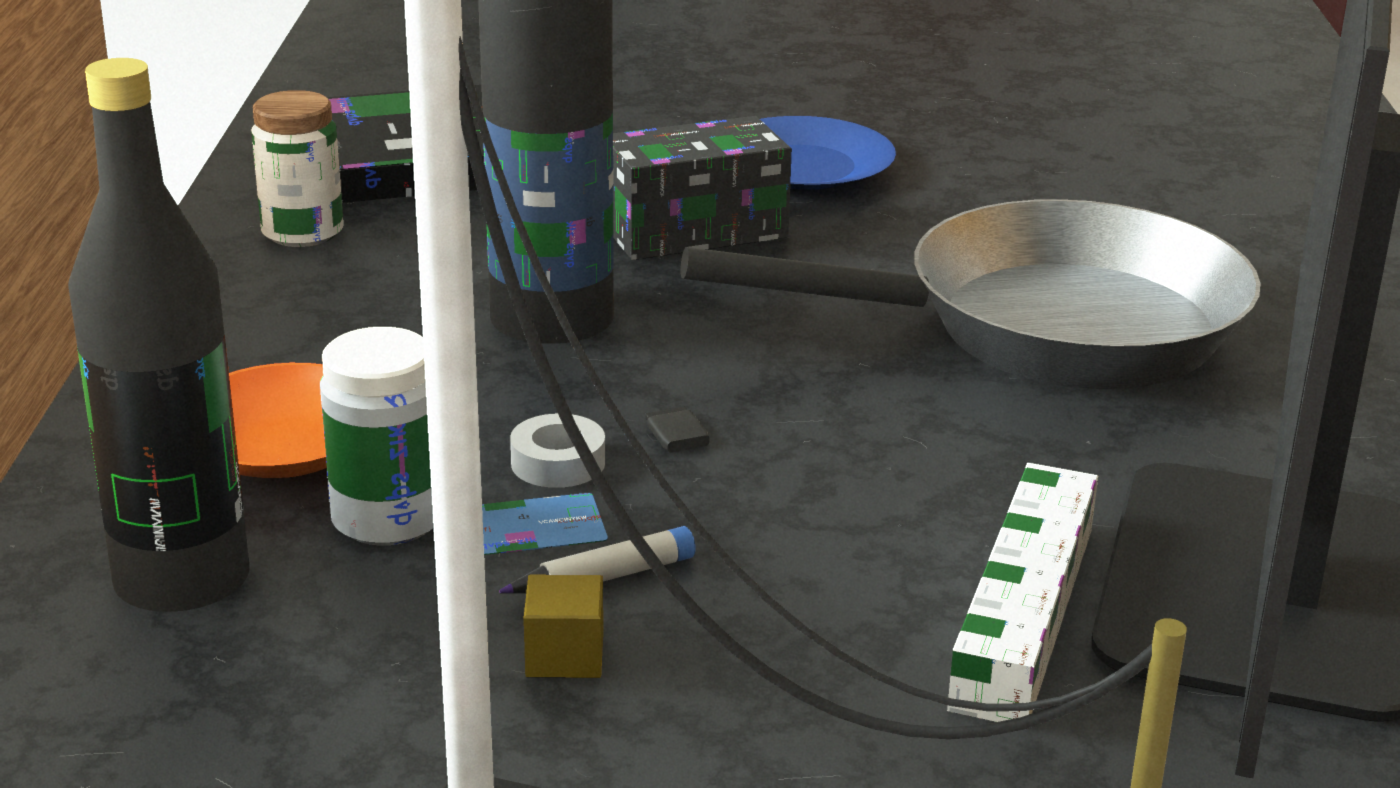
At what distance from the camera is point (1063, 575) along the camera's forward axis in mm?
1093

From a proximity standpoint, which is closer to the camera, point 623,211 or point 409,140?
point 623,211

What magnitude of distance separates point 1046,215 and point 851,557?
1.482 feet

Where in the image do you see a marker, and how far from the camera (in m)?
(615,559), 1.144 m

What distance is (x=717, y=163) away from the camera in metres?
1.517

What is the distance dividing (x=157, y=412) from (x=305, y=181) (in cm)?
48.1

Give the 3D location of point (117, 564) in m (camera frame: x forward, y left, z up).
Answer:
(1.117, 0.321, -0.094)

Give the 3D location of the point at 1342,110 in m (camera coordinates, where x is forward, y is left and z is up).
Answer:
(0.917, -0.290, 0.128)

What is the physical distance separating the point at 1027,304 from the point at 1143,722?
691 millimetres

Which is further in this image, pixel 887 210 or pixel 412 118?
pixel 887 210

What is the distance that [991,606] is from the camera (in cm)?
106.7

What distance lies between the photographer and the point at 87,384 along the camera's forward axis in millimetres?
1067

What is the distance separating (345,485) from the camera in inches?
45.71

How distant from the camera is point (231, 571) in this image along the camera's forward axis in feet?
3.709

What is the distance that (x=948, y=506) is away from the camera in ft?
4.032

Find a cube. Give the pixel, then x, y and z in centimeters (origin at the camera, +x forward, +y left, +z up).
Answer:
[563, 626], at (105.5, 7.1, -12.1)

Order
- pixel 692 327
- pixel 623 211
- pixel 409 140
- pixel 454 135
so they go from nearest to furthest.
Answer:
pixel 454 135
pixel 692 327
pixel 623 211
pixel 409 140

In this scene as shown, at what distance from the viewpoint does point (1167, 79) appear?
1898 mm

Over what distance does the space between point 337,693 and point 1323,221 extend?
1.787 ft
